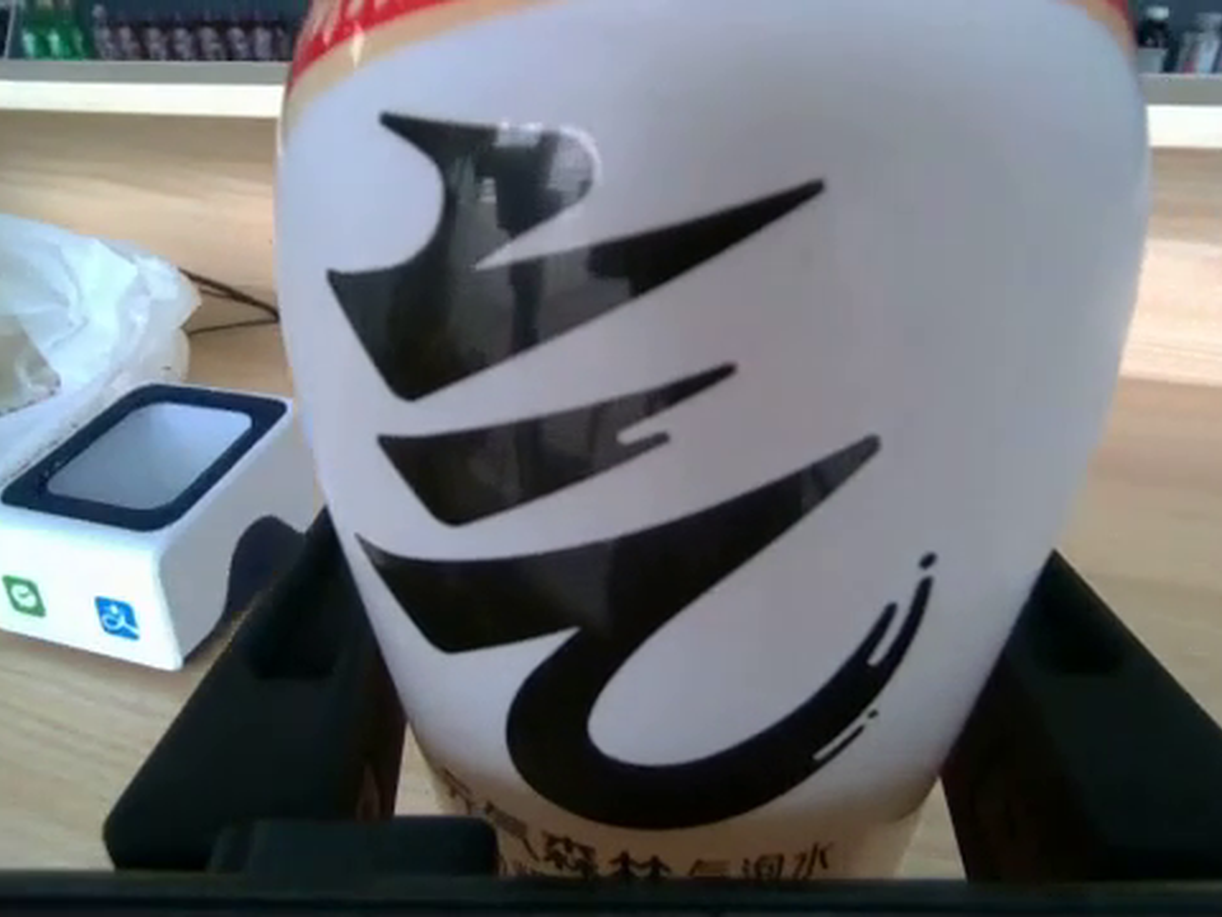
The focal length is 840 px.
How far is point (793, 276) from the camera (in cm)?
5.4
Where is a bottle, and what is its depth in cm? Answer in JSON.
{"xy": [703, 500], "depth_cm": 6.0}
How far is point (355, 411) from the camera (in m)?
0.066
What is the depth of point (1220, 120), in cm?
35.5
